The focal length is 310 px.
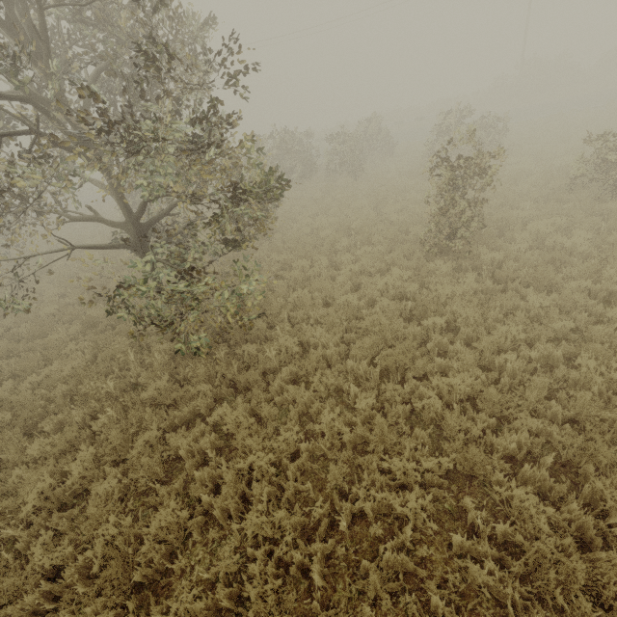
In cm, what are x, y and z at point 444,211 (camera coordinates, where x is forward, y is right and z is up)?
(798, 353, 251)

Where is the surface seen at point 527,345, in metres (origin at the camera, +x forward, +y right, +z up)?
(6.06, 4.31, -0.73)

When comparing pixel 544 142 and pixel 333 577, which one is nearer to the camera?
pixel 333 577

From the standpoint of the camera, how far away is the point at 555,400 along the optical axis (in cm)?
493

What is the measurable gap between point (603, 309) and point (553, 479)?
14.9 feet

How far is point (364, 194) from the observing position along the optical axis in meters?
16.0

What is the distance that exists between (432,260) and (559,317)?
11.9 feet

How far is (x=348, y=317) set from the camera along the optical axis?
736 centimetres

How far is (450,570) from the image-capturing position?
3.59 m

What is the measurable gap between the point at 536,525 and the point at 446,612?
1.38 m

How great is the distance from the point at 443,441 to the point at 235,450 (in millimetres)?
3337

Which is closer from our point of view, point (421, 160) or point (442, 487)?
point (442, 487)

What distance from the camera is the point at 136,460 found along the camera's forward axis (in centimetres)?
521

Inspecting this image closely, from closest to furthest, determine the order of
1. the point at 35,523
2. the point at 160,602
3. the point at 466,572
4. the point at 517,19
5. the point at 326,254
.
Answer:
1. the point at 466,572
2. the point at 160,602
3. the point at 35,523
4. the point at 326,254
5. the point at 517,19

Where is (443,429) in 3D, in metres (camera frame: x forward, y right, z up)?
(4.89, 2.15, -1.92)

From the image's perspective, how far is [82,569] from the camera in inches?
166

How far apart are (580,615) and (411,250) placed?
782 cm

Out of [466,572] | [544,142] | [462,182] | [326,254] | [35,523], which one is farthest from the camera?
[544,142]

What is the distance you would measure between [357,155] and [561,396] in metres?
17.0

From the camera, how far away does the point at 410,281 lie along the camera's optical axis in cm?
816

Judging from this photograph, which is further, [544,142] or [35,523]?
[544,142]
